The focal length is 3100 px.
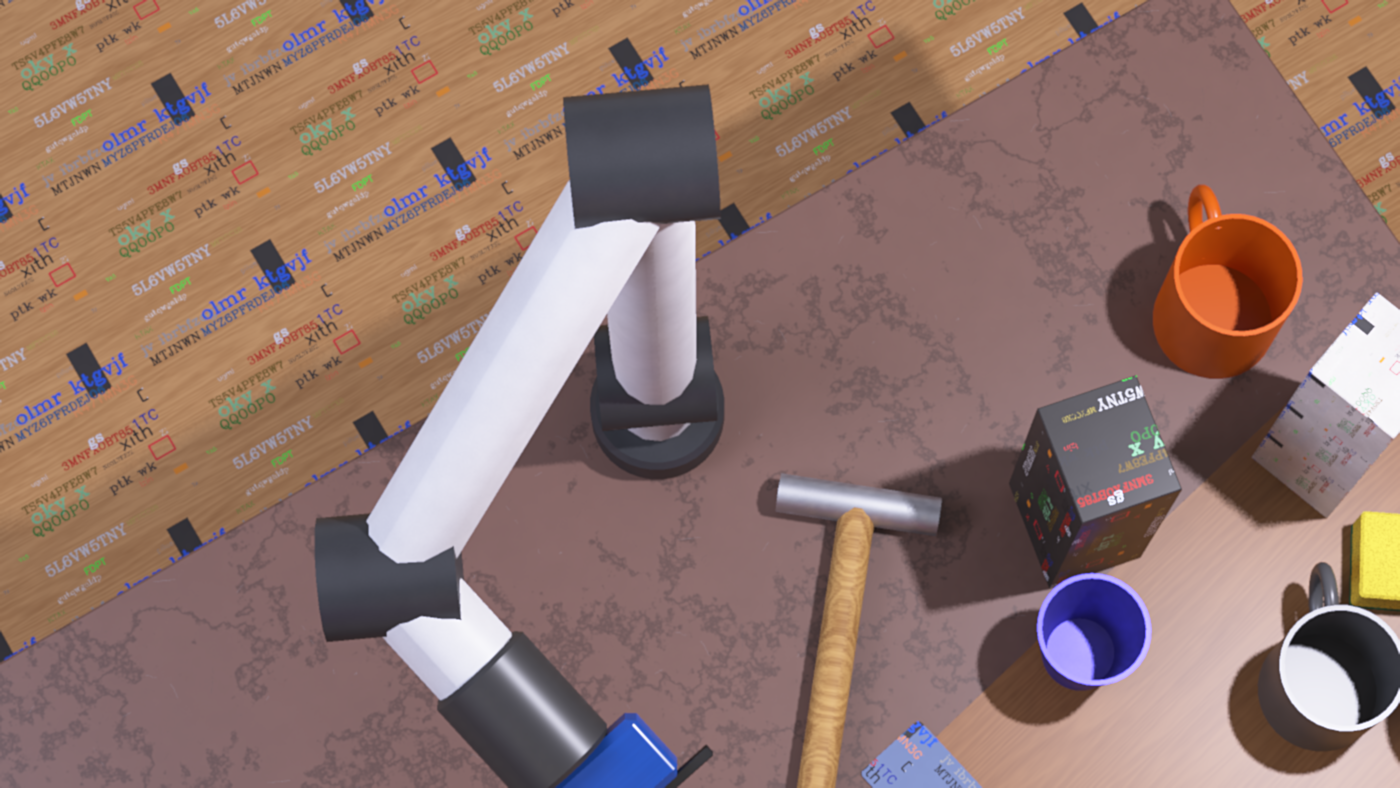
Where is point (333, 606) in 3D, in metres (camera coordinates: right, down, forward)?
(-0.199, 0.115, 1.680)

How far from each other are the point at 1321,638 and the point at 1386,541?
0.079m

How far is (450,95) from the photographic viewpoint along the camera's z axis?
297.1cm

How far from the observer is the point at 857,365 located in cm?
214.5

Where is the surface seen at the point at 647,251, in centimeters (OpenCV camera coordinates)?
(-2.8, -7.7, 167.5)

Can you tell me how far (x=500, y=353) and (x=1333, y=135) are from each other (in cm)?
152.3

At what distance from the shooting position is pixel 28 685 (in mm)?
2086

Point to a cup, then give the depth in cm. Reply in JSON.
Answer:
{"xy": [1092, 631], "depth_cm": 208.9}

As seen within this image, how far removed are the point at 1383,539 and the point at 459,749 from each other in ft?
2.080

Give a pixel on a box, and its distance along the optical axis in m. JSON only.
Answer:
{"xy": [1093, 481], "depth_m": 1.920}

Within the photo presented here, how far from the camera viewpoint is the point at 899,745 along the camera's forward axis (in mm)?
2072

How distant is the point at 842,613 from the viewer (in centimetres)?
207.2

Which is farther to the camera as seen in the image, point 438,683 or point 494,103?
point 494,103

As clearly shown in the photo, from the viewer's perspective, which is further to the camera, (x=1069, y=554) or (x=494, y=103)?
(x=494, y=103)

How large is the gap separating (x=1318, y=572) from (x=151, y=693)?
0.783m

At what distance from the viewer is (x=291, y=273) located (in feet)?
9.593

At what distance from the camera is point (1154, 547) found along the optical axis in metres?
2.109

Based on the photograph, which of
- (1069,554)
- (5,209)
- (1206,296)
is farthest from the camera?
(5,209)

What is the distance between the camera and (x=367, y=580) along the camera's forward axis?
5.505 feet
